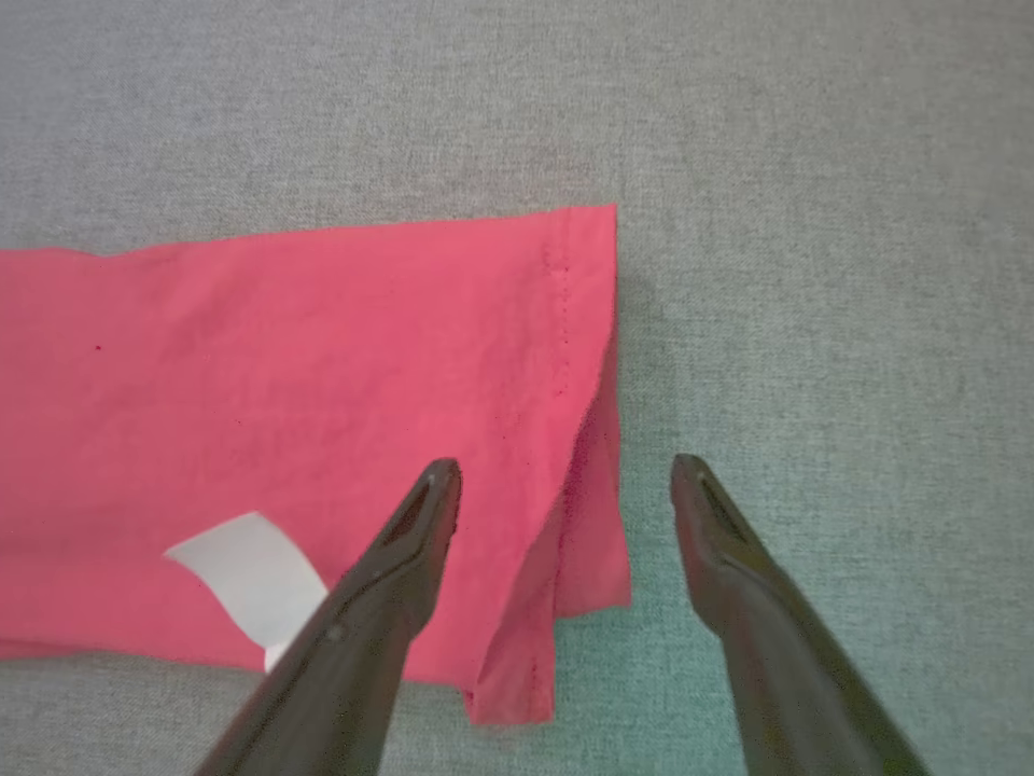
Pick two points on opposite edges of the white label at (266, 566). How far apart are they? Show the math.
Real span: about 2.3 cm
Opposite edges: (222, 606), (293, 543)
Apparent span = sqrt((293 - 222)^2 + (606 - 543)^2) = 95 px
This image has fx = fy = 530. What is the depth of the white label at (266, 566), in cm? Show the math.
Depth = focal length * real span / apparent span = 530 * 2.3 / 95 = 12.8 cm
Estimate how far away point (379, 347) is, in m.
0.142
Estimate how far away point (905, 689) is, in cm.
13.1
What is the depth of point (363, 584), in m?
0.076
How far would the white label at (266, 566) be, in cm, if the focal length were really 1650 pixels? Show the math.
Depth = focal length * real span / apparent span = 1650 * 2.3 / 95 = 39.9 cm
